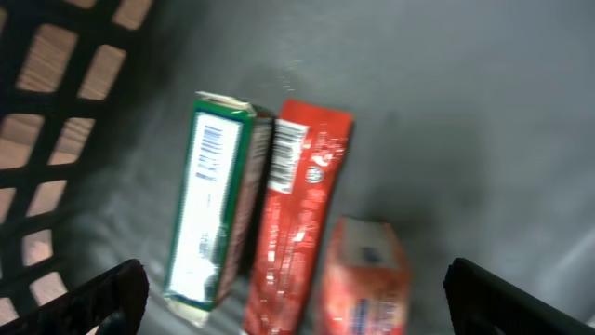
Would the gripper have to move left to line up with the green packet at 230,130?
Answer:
yes
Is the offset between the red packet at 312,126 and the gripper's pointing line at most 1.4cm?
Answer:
no
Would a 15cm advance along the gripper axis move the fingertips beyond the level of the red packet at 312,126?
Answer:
yes
